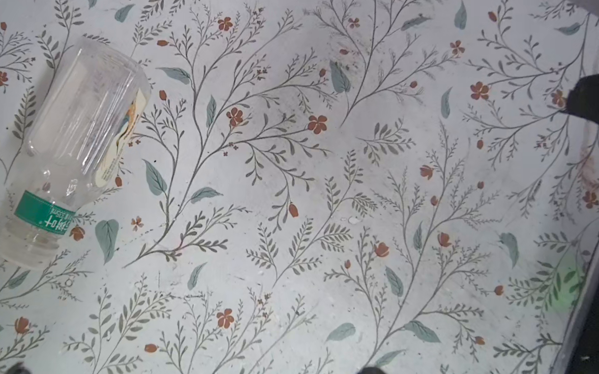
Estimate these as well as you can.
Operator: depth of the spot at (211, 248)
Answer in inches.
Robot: 10.9 inches
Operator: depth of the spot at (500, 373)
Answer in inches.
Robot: 12.9 inches
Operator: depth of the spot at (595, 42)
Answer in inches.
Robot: 17.5 inches
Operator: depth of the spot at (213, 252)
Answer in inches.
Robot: 10.9 inches
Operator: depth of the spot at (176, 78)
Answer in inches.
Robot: 11.8 inches
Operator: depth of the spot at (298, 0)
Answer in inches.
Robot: 14.1 inches
